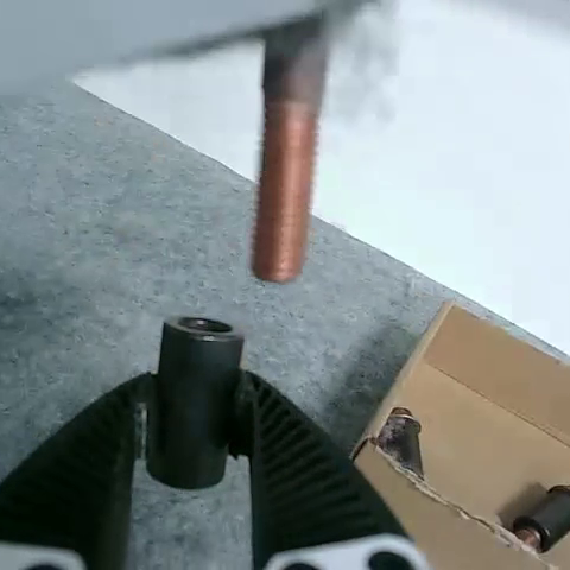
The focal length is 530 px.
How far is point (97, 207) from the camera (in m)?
0.426
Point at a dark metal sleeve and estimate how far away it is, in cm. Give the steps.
Pixel: (196, 382)
Endpoints: (150, 397), (231, 410)
Apparent span = sqrt((231 - 150)**2 + (410 - 397)**2) = 82 px
Physical span ~ 1.9 cm
Depth = focal length * physical span / apparent span = 530 * 1.9 / 82 = 12.3 cm
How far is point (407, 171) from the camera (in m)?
0.483
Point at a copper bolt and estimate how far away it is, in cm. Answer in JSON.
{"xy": [291, 58], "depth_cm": 9.3}
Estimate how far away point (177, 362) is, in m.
0.118
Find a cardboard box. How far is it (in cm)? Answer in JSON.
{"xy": [499, 409], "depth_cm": 36.8}
